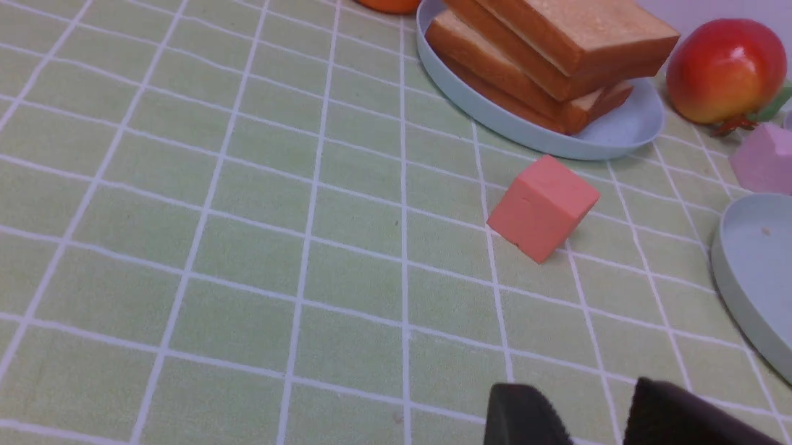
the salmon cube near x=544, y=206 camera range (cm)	33.4
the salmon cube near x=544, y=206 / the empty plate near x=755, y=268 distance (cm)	18.8
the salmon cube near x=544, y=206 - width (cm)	3.9
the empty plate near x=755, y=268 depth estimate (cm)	42.2
